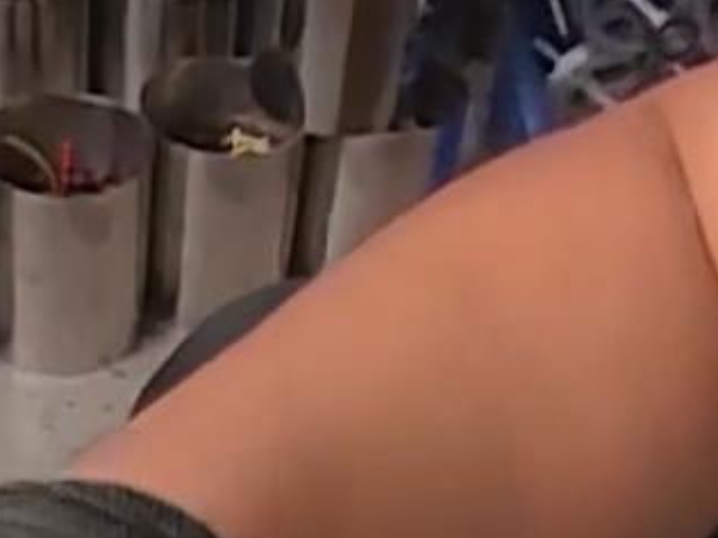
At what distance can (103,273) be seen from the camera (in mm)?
1150

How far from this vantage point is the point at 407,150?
1192mm

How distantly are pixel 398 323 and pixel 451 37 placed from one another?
3.047ft

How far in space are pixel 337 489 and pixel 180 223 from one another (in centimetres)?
80.8

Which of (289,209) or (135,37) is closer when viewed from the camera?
(289,209)

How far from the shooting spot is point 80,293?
115.4cm

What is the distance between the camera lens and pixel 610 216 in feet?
1.35

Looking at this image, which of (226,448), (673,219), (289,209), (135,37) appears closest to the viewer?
(226,448)

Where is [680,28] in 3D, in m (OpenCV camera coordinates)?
(0.202, -0.151, 1.083)

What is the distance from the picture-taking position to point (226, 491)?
357 mm

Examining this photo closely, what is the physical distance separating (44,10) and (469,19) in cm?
32.6

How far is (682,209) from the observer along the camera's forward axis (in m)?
0.41

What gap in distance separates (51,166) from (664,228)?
0.82 m

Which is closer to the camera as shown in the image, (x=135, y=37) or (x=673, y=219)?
(x=673, y=219)

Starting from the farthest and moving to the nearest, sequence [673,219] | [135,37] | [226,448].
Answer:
1. [135,37]
2. [673,219]
3. [226,448]

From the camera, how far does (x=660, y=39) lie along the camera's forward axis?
107.3 centimetres

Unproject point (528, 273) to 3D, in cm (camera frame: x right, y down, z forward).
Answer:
(4.0, 0.1, 39.9)

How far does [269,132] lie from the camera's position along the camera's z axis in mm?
1240

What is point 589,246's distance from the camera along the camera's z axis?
0.41 metres

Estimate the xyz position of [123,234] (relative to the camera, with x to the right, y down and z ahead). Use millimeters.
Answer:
(-163, -24, 1132)

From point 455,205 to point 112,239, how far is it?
0.75 metres

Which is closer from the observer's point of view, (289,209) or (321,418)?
(321,418)

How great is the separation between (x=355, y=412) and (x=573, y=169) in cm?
9.9
